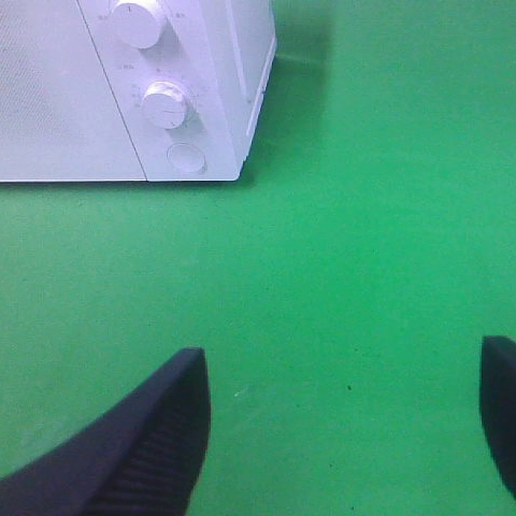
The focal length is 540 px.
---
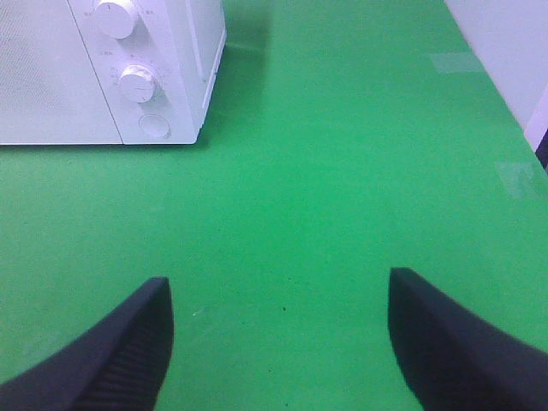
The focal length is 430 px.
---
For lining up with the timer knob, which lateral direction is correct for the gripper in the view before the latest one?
left
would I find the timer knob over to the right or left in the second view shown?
left
